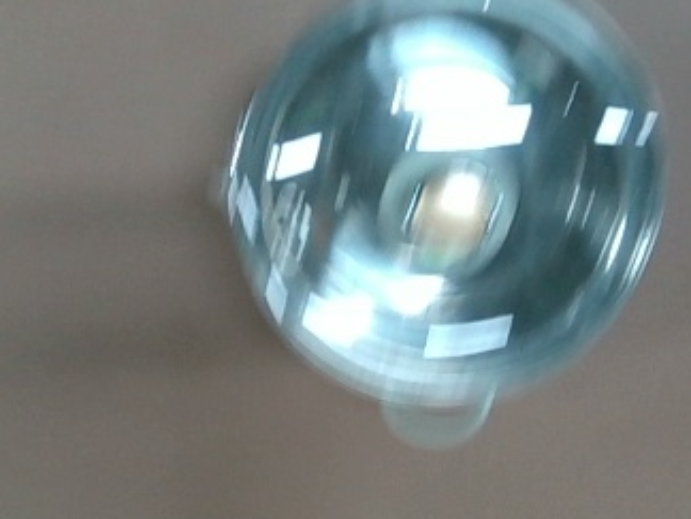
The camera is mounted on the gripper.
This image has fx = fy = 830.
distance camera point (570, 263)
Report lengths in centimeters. Roughly 51.4 centimeters.
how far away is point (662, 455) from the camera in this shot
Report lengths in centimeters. Roughly 63.0 centimeters.
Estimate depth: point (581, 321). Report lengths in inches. Roughly 19.3 inches.
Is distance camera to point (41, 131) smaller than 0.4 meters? No.
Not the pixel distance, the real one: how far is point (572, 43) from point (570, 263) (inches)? Roughly 5.2 inches.
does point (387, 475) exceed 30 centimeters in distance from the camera Yes.
